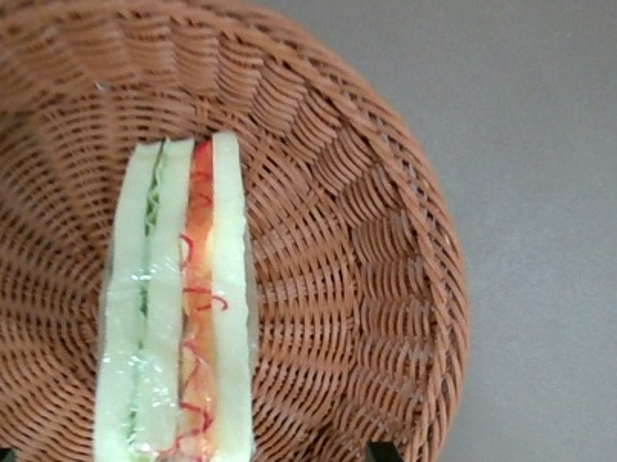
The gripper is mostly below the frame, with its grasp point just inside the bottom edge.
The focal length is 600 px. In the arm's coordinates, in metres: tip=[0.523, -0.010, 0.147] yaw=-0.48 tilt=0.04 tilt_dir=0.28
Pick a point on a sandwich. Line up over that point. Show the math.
Sandwich: pixel (179, 329)
Spot straight below the gripper: (230, 414)
Gap right in the image ≈ -0.017 m
Gap up in the image ≈ 0.024 m
Image right, in the arm's axes = (cos(yaw), sin(yaw)) = (cos(-0.48), sin(-0.48)) = (0.887, -0.462)
Image up, in the arm's axes = (-sin(yaw), cos(yaw)) = (0.462, 0.887)
Move = gap right × image right + gap up × image up = -0.017 × (0.887, -0.462) + 0.024 × (0.462, 0.887) = (-0.004, 0.029) m
New position = tip + move = (0.523, -0.010) + (-0.004, 0.029) = (0.519, 0.019) m
Distance to move = √((-0.004)² + 0.029²) = 0.029 m
Lined up before moving (within 0.02 m)? 0.029 ≥ 0.02, so no
